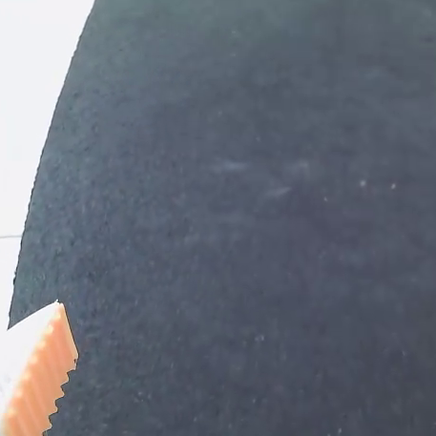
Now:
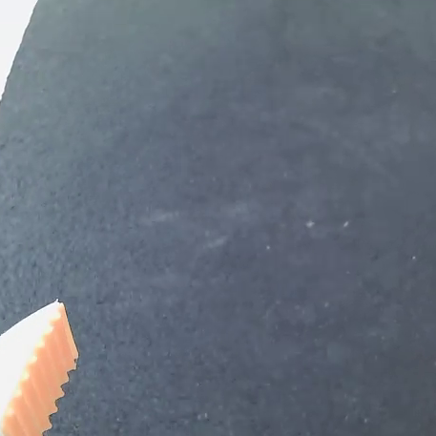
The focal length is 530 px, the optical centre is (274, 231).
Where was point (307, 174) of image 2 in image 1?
[360, 142]
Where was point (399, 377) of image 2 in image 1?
[432, 318]
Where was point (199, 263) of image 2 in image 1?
[264, 207]
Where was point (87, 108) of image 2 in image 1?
[161, 69]
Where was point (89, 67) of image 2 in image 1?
[162, 35]
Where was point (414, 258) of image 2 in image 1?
out of view
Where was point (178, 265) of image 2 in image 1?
[245, 208]
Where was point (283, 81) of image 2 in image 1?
[340, 64]
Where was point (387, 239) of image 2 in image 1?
[426, 203]
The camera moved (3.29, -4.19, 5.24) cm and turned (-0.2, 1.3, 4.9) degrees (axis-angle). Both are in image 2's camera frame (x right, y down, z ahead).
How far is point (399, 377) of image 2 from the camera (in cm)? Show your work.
Same point in image 1: (432, 318)
Lens distortion: too large to triangulate
Estimated depth ≈ 32.5 cm
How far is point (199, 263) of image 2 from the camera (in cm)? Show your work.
Same point in image 1: (264, 207)
Lens distortion: small
Corrected for the turn = (264, 207) rotated by (0.2, -1.3, -4.9) degrees = (250, 207)
Shift in y = 207 - 263 = -56 px
Pixels from centre = 207 - 231 = -24 px
Depth = (focal length · move down - pixels from centre · move ahead) / shift = (530 · (-4.19) - (-24) · 5.24) / (-56) = (-2220.7 - (-125.76)) / (-56) = -2094.94 / (-56) = 37.4 cm
